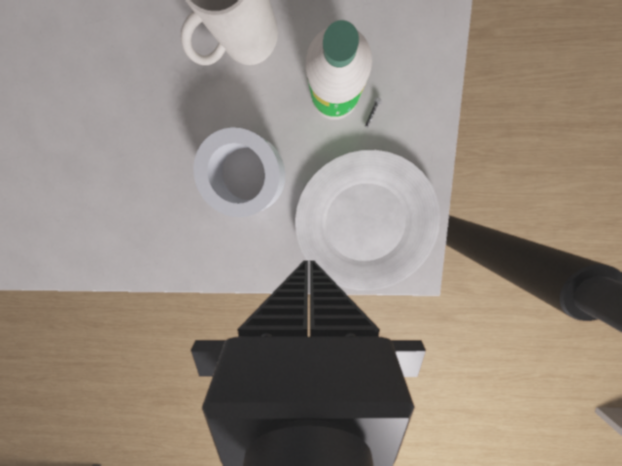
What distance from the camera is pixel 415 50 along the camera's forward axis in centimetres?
31.9

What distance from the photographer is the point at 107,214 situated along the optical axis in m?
0.394

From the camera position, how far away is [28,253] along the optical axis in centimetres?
41.8

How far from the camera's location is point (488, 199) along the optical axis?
1100 mm

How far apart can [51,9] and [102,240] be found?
321mm

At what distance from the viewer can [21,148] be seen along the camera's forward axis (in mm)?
378

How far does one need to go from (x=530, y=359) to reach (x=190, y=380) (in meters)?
1.814

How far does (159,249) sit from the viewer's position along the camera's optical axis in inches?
15.84

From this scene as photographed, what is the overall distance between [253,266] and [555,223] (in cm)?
137.9

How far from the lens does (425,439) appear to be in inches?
55.55

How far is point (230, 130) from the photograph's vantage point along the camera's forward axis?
0.309 meters

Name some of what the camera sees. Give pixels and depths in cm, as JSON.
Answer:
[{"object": "bolt", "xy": [373, 111], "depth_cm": 33.2}, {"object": "mug", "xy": [232, 29], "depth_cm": 25.5}, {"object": "plate", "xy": [367, 219], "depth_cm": 36.8}, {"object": "bottle", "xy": [337, 69], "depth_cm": 22.5}]

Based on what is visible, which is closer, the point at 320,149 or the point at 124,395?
the point at 320,149

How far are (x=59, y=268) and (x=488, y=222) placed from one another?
1.417 meters

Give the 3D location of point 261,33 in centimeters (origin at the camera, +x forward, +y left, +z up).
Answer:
(28.4, 5.6, 22.8)

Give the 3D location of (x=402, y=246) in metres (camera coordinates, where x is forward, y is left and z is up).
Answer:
(0.370, -0.137, -0.020)

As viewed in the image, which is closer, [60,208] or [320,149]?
[320,149]
